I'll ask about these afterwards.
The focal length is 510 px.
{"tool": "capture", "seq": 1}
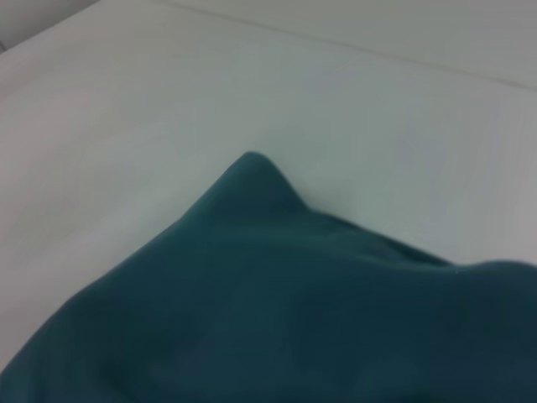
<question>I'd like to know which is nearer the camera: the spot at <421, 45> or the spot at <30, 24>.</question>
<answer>The spot at <421, 45></answer>
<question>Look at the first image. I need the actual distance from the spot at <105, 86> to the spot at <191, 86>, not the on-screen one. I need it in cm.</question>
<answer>11 cm</answer>
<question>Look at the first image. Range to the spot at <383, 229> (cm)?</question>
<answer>30 cm</answer>
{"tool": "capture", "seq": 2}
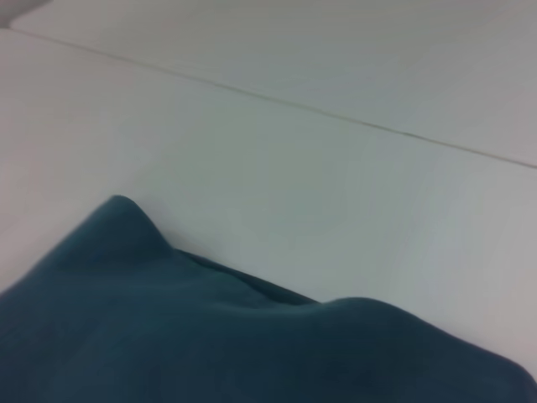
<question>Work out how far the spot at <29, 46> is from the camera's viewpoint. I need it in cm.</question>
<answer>62 cm</answer>
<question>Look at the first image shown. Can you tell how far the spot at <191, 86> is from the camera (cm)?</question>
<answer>48 cm</answer>
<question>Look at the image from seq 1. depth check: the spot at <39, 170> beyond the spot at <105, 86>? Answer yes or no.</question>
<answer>No</answer>
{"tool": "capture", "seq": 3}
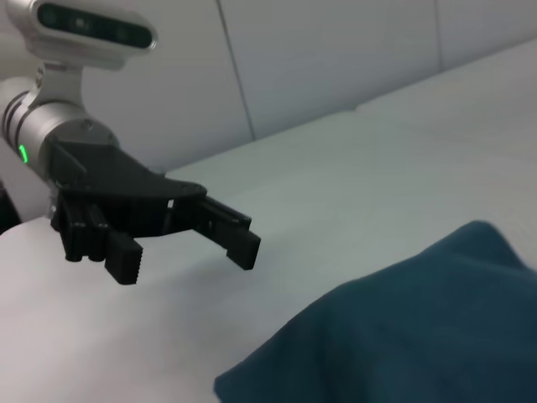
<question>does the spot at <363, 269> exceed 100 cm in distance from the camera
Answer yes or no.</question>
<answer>No</answer>
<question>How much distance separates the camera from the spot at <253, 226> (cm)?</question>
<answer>58 cm</answer>
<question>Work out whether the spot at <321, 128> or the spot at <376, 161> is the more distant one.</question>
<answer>The spot at <321, 128></answer>
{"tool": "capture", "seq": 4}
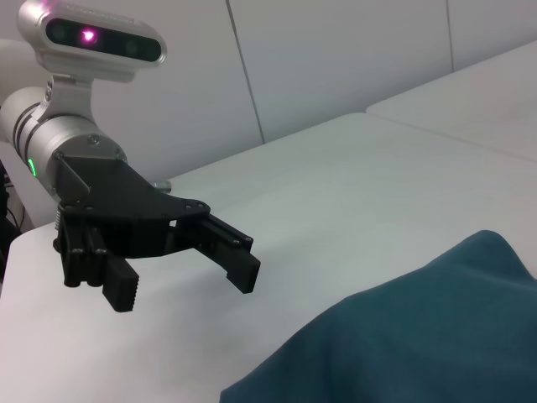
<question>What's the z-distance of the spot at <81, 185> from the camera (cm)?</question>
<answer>33 cm</answer>
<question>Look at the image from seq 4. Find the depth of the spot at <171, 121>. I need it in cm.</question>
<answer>83 cm</answer>
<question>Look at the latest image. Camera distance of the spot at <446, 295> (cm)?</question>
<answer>33 cm</answer>
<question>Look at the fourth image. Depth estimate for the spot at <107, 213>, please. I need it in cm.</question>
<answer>29 cm</answer>
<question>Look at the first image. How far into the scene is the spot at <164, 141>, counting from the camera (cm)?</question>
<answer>42 cm</answer>
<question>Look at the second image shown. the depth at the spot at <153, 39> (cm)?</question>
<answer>58 cm</answer>
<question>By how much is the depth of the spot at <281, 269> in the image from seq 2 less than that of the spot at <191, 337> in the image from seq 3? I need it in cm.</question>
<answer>13 cm</answer>
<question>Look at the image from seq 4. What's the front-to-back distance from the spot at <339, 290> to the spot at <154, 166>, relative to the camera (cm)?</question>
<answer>40 cm</answer>
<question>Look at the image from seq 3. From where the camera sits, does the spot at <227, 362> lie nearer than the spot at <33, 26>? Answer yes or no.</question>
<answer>No</answer>
